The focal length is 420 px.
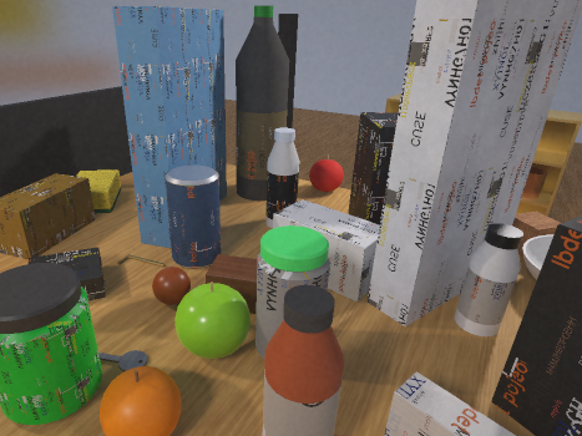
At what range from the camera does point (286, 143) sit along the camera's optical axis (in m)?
0.598

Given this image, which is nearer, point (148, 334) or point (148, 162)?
point (148, 334)

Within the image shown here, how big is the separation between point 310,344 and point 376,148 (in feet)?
1.232

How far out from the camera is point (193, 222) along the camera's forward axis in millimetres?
499

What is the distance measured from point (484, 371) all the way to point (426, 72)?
0.278m

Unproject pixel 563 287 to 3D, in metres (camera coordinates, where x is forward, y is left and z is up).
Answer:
(0.306, -0.187, -0.048)

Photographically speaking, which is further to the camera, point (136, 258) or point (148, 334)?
point (136, 258)

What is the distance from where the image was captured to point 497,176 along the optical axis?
0.463 metres

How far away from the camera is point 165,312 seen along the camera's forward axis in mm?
450

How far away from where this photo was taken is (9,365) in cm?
28.0

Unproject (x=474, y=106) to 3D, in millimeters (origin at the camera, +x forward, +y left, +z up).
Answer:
(378, -157, 96)

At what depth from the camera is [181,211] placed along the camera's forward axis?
49.3 cm

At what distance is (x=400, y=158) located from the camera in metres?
0.409

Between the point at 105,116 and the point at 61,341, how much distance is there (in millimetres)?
712

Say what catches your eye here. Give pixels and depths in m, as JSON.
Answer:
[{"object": "ball", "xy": [171, 285], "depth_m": 0.439}, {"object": "box", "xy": [466, 128], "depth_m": 0.384}, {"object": "can", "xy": [193, 216], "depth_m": 0.495}]

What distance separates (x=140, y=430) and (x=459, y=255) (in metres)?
0.365

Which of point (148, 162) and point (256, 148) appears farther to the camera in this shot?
point (256, 148)

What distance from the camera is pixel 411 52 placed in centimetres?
37.3
